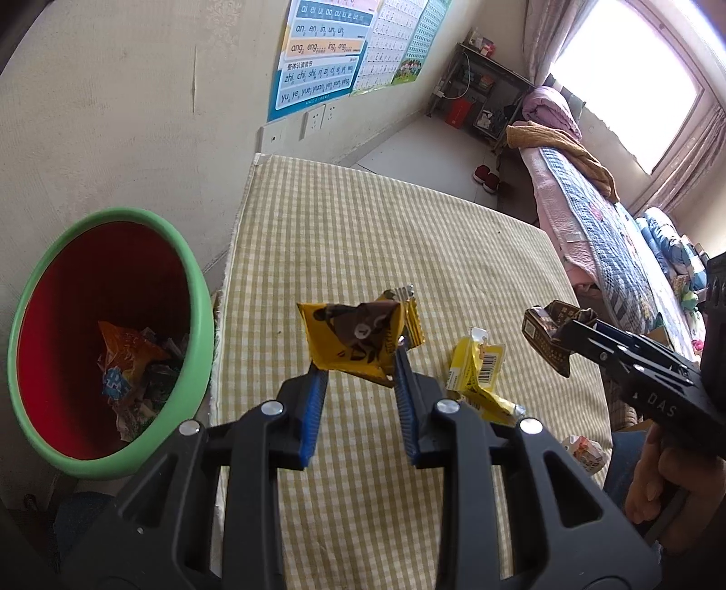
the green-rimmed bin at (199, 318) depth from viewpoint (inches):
7.1
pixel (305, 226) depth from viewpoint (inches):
11.8
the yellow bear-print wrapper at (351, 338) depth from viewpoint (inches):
4.2
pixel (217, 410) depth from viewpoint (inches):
6.9
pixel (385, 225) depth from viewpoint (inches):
13.3
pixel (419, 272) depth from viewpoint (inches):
12.3
